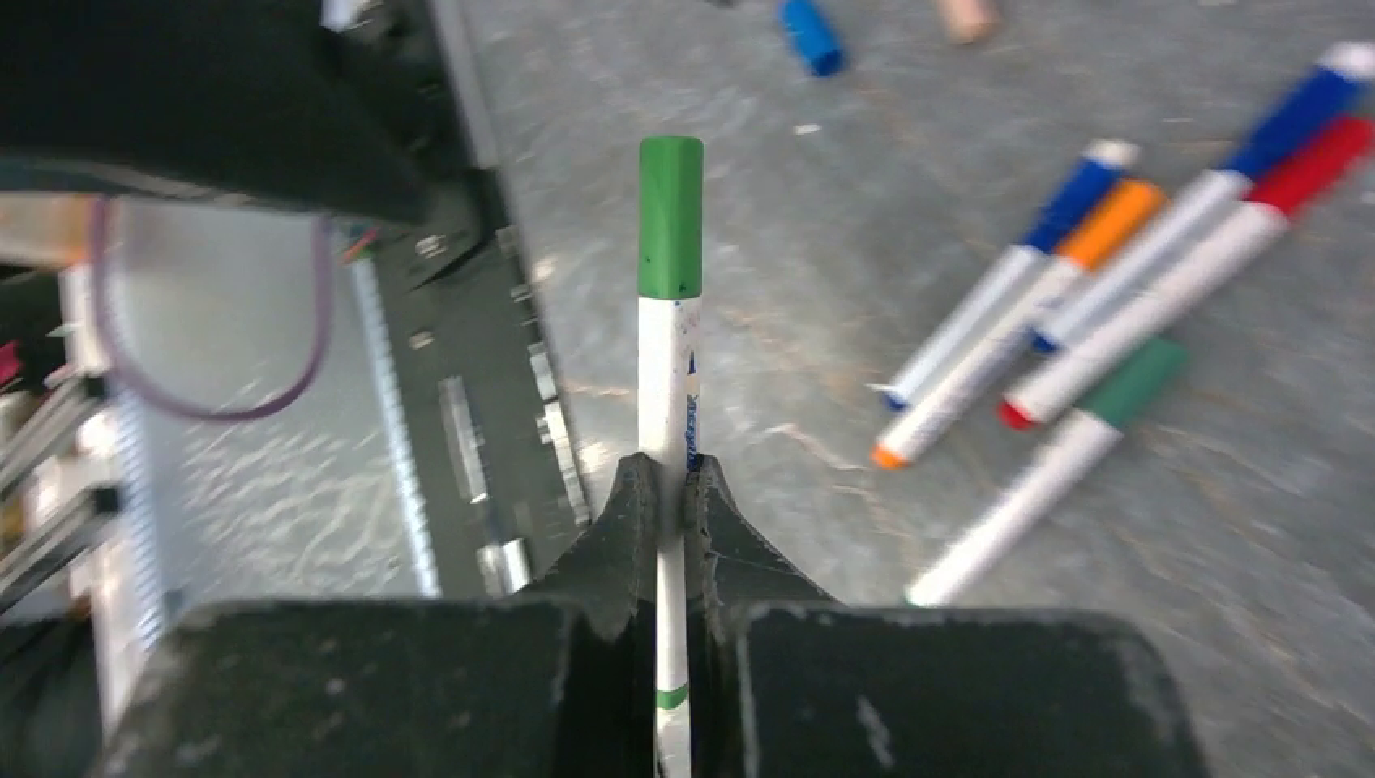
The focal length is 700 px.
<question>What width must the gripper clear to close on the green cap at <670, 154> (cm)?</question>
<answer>About 1.1 cm, judging by the image.</answer>
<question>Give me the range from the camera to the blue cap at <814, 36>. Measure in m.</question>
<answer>Around 0.272 m.</answer>
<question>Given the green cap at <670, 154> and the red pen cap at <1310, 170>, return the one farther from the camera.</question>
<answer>Looks like the red pen cap.</answer>
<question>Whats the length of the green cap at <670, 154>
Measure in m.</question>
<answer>Somewhere around 0.030 m.</answer>
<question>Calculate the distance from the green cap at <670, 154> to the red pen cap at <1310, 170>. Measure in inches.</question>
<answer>roughly 7.5 in</answer>
